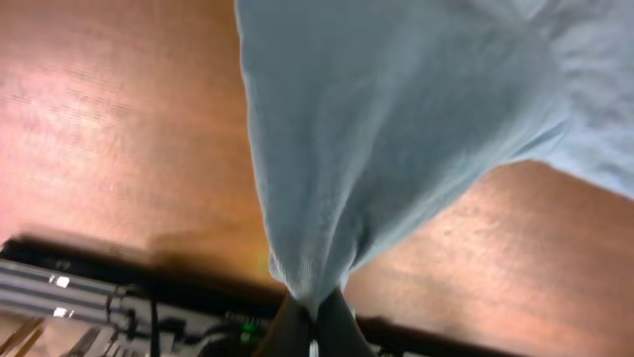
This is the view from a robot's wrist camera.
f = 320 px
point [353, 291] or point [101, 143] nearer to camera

point [101, 143]

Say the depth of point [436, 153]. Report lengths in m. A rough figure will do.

0.20

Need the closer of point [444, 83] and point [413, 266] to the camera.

point [444, 83]

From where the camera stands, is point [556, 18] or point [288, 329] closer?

point [288, 329]

